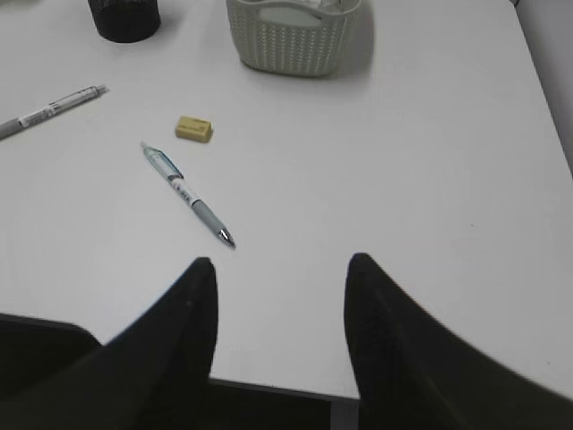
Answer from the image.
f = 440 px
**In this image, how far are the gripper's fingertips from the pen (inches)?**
11.3

